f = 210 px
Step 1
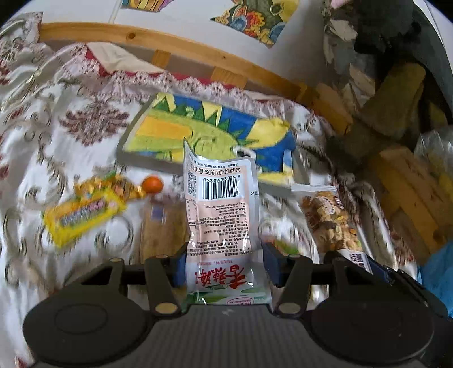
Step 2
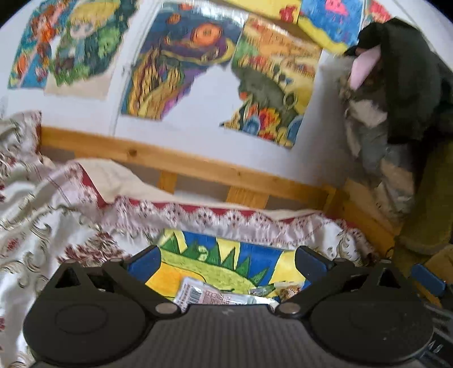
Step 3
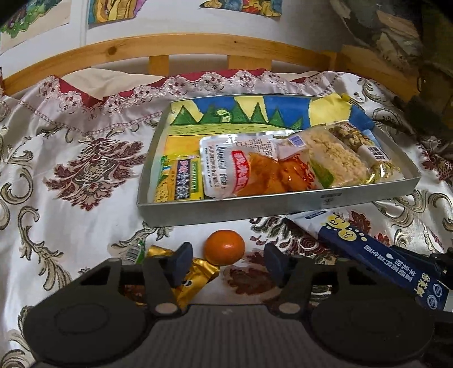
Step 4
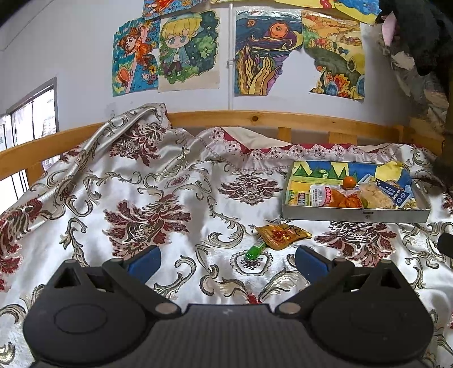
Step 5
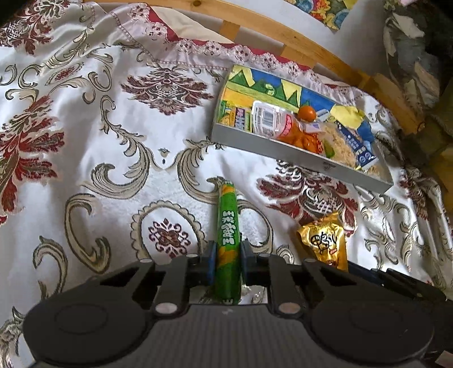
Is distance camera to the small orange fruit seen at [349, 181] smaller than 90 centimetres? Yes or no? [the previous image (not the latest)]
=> yes
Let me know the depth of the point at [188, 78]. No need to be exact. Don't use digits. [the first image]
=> forty-eight centimetres
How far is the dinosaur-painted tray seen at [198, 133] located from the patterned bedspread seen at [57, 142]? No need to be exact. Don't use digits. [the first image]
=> thirty centimetres
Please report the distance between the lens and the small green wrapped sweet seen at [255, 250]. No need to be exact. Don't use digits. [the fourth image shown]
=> thirty-one centimetres
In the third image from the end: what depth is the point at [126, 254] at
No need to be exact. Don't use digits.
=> sixteen centimetres
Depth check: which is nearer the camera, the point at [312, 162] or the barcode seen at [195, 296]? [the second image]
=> the barcode seen at [195, 296]
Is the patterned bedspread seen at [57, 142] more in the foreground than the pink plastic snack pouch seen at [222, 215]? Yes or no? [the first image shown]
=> no
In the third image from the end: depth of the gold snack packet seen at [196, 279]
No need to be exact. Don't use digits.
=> fifteen centimetres
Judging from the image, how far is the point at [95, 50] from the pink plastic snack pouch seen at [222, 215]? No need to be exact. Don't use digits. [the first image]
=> fifty-five centimetres
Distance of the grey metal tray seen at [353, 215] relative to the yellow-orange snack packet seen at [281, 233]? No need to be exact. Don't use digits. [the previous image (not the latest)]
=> sixteen centimetres
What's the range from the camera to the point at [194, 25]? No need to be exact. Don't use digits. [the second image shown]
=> forty-four centimetres
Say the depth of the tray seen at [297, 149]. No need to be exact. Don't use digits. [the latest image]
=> twenty-eight centimetres
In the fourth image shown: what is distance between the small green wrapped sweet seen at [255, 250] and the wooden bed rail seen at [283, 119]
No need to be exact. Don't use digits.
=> fifty-three centimetres
